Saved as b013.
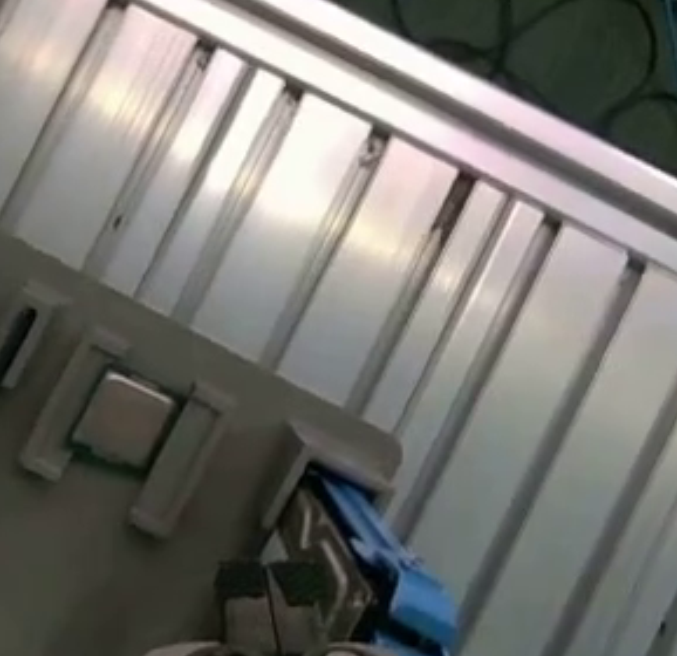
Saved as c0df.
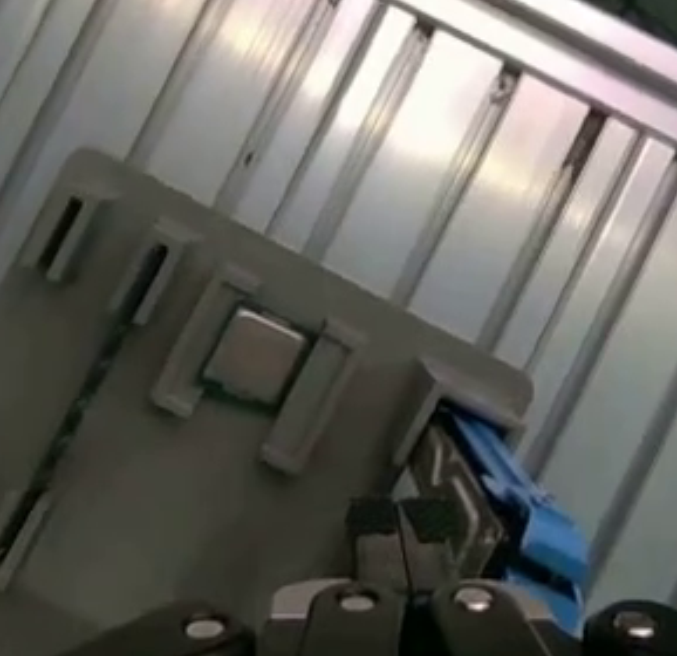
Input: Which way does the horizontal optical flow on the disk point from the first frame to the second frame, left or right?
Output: Right.
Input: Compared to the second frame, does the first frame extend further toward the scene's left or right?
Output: Right.
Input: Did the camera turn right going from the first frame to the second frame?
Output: No.
